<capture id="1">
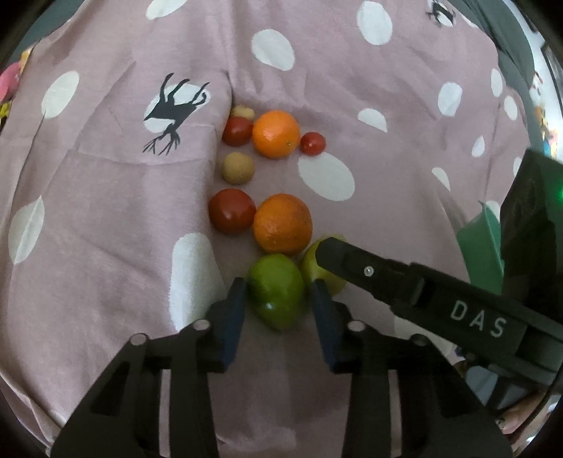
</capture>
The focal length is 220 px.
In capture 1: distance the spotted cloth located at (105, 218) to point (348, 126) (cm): 28
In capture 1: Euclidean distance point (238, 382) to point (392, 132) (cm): 40
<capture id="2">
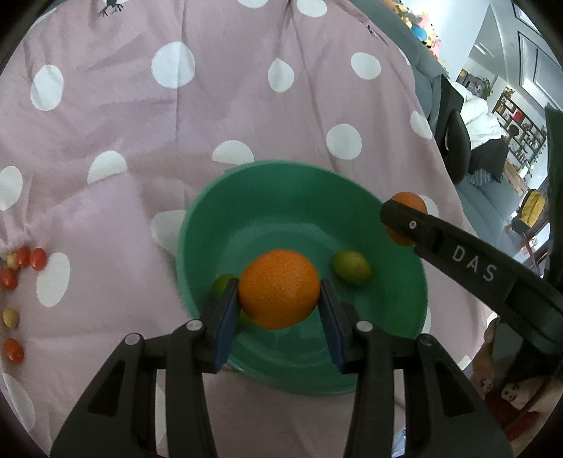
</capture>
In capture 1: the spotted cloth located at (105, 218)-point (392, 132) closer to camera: spotted cloth located at (105, 218)
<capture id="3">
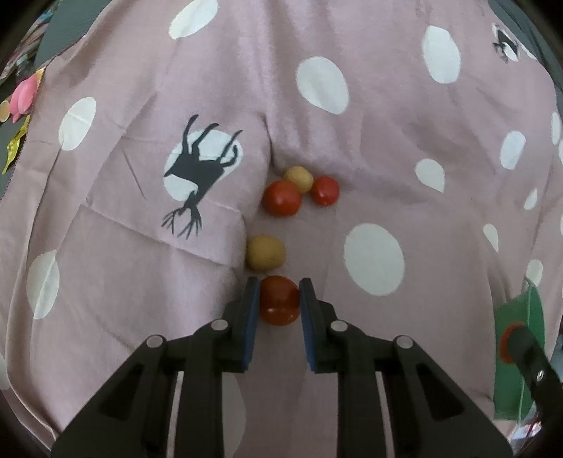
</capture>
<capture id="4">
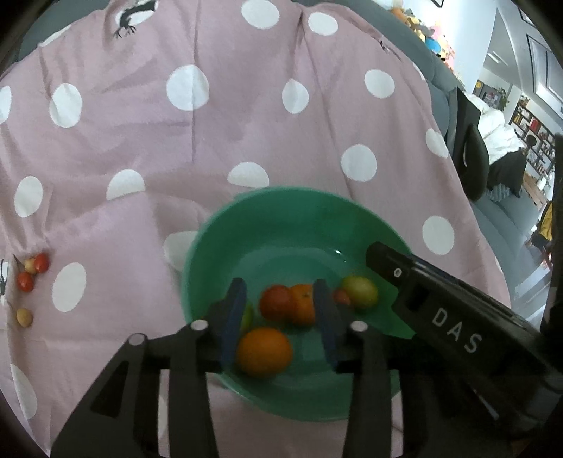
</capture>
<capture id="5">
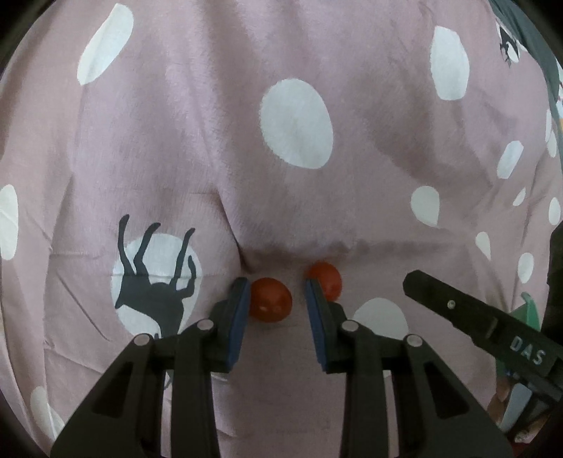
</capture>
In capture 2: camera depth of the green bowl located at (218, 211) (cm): 18
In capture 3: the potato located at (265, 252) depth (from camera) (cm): 14
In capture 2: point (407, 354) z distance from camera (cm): 6
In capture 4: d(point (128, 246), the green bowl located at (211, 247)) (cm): 13
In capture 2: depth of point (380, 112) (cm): 33
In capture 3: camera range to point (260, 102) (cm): 16
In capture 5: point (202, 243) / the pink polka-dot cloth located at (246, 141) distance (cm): 6
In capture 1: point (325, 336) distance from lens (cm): 8
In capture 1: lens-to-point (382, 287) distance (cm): 8
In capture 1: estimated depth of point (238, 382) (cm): 10
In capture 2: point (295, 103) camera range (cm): 34
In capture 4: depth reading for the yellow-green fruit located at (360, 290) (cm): 20
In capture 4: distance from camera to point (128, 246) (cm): 21
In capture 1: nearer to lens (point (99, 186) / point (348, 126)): point (99, 186)
